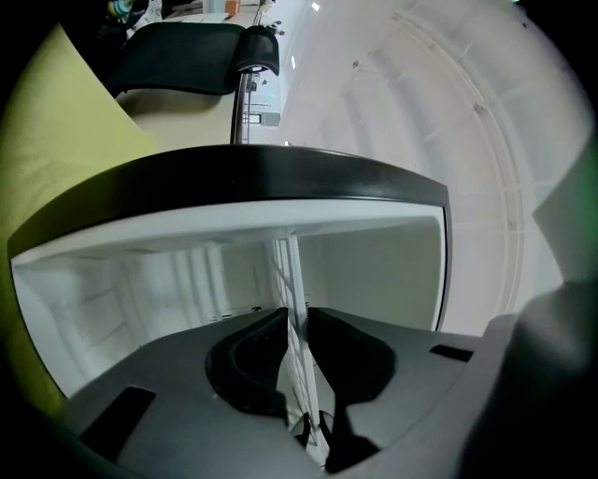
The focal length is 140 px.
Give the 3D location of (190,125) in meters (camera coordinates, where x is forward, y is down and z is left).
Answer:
(0.285, -0.333, 0.326)

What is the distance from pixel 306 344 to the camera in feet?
0.314

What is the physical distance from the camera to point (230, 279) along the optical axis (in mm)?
215

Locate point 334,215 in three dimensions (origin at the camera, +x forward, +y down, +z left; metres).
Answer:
(0.063, -0.010, -0.015)

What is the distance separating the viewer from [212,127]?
12.12 inches

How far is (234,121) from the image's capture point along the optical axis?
0.328 metres

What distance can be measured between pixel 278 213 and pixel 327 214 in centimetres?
2.2

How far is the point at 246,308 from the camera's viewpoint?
221 mm

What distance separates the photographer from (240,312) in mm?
218

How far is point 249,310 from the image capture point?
0.223 m

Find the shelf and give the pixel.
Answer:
[291, 280]

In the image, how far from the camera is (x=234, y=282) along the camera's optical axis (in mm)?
217
